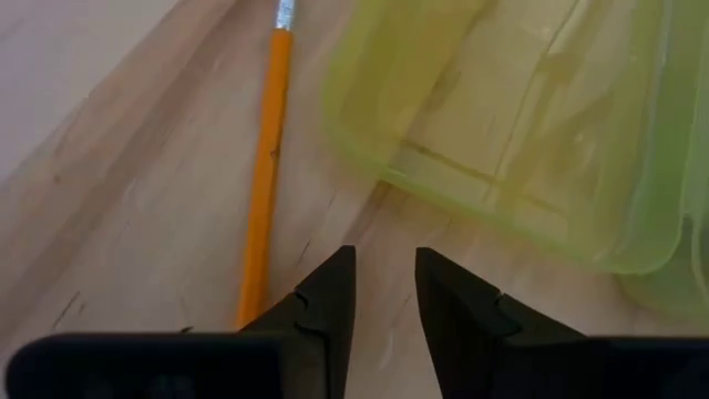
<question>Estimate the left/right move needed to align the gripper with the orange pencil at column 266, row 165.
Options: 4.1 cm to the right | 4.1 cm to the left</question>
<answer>4.1 cm to the left</answer>
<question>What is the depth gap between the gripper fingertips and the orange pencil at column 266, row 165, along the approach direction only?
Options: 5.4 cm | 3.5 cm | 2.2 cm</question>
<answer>2.2 cm</answer>
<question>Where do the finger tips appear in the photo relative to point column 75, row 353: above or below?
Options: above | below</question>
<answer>above</answer>
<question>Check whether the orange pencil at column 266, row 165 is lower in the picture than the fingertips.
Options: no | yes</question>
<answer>no</answer>
